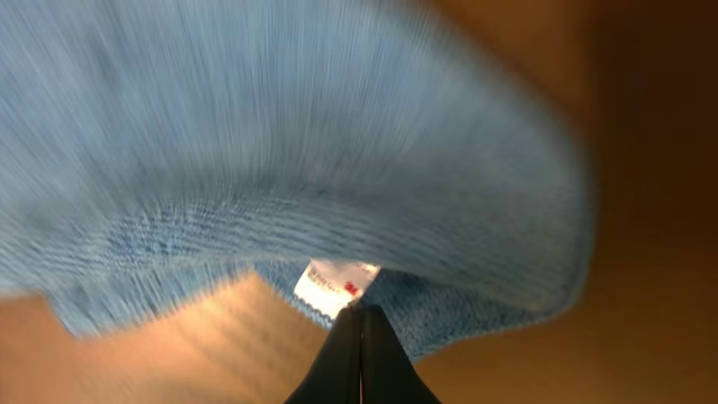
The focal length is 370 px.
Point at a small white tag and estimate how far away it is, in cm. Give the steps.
Position in the image: (334, 281)
Opposite edges: (309, 264), (360, 296)
Span in the image = √((360 − 309)² + (296 − 264)²) = 60 px
Real span ≈ 2.2 cm
Distance from the camera = focal length × real span ÷ span in the image = 370 × 2.2 ÷ 60 = 13.6 cm
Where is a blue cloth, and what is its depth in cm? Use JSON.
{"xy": [242, 135], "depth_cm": 13.2}
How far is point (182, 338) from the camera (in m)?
0.146
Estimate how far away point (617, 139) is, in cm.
12.2
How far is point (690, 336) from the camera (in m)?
0.131
